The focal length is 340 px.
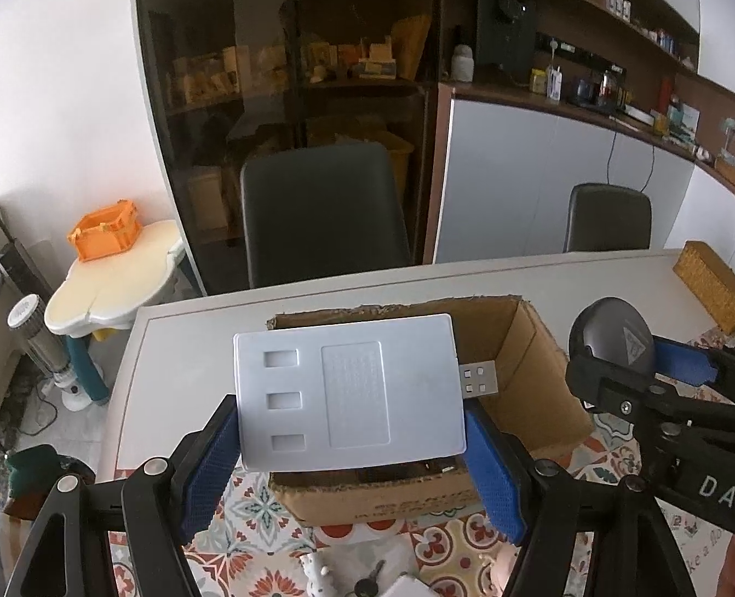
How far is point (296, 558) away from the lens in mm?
243

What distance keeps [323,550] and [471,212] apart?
101.7cm

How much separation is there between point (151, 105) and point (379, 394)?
101.8cm

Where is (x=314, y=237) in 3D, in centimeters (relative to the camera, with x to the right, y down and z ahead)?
(-12.5, -14.6, 78.8)

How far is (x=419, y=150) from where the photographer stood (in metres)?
1.048

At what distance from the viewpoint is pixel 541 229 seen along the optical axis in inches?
44.34

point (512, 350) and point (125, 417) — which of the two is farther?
point (125, 417)

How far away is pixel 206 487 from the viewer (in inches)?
2.68

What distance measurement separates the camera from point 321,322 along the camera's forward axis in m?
0.271

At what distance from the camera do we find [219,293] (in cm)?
123.2

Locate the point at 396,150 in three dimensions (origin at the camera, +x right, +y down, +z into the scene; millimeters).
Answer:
(99, -490, 1037)

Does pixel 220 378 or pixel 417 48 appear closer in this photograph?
pixel 220 378

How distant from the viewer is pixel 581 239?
2.057ft

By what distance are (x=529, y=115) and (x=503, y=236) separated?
0.445 m

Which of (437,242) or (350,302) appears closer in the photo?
(350,302)

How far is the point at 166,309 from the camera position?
1.612 ft

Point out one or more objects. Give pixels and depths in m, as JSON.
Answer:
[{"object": "cardboard box", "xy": [535, 379], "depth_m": 0.276}]

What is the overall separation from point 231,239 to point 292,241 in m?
0.462
